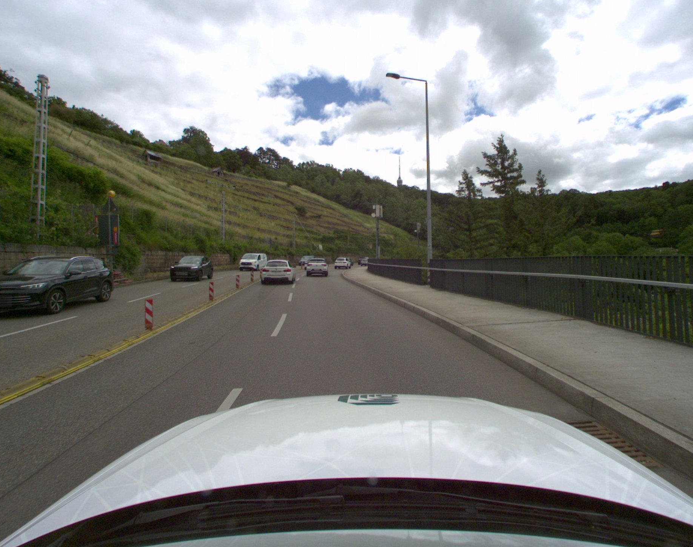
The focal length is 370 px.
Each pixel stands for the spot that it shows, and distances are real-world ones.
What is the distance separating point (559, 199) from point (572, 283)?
10866 millimetres

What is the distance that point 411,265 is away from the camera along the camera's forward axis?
19718 millimetres

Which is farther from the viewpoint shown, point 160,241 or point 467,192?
point 467,192

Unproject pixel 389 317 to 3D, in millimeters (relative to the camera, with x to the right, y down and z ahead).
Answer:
(1144, 1111, 9400)

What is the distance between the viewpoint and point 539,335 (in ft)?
19.8

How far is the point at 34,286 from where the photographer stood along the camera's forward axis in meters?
11.1

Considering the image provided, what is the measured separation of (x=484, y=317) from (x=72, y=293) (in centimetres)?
1216

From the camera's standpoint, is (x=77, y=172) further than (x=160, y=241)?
No

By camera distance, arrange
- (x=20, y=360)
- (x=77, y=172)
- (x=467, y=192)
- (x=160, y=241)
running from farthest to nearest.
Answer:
(x=467, y=192) → (x=160, y=241) → (x=77, y=172) → (x=20, y=360)

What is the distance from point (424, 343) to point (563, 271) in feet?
12.9

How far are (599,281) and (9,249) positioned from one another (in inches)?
689

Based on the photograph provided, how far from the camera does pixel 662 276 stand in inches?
220

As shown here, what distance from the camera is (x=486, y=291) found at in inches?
457

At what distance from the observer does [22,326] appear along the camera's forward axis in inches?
361

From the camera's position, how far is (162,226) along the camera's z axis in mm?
31133

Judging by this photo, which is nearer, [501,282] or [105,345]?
[105,345]

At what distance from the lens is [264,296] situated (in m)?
14.8

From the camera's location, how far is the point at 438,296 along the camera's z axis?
12363 mm

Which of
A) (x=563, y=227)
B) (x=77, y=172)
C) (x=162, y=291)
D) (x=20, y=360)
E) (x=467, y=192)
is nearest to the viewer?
(x=20, y=360)

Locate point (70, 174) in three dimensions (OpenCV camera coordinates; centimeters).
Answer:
(-1635, -586, 2233)

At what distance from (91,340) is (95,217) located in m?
14.8

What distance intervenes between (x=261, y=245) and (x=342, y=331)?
1931 inches

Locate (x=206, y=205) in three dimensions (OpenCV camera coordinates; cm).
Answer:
(-2617, -1277, 7006)
